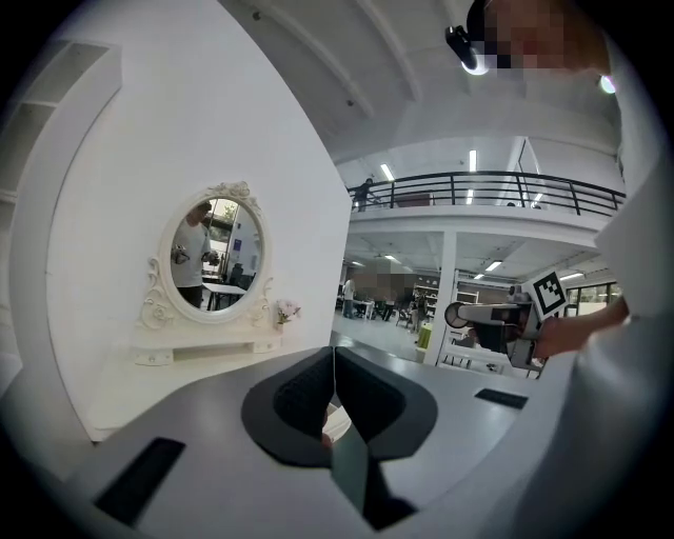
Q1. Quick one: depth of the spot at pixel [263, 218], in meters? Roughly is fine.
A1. 0.81 meters.

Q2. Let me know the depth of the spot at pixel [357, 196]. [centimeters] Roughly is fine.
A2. 382 centimeters.

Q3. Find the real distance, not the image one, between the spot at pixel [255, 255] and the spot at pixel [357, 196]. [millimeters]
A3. 3629 millimeters.

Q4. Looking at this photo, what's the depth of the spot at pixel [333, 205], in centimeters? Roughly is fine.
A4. 131 centimeters.

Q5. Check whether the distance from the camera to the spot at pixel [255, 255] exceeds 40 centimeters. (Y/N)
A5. Y.

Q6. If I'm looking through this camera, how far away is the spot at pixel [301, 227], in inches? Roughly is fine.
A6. 41 inches.

